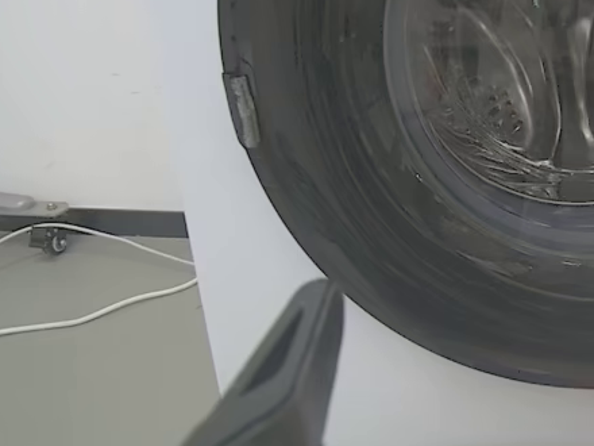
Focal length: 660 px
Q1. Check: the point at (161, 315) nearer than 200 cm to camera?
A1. Yes.

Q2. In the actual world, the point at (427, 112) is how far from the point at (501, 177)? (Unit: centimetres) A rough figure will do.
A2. Looks like 8 cm.

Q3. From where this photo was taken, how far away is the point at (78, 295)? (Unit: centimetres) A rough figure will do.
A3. The depth is 117 cm.

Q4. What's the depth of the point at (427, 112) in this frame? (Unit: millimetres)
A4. Its depth is about 491 mm.

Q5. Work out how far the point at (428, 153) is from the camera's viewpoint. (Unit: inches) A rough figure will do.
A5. Looks like 19 in.

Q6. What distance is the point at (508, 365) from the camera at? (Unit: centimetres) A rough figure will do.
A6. Its depth is about 49 cm.

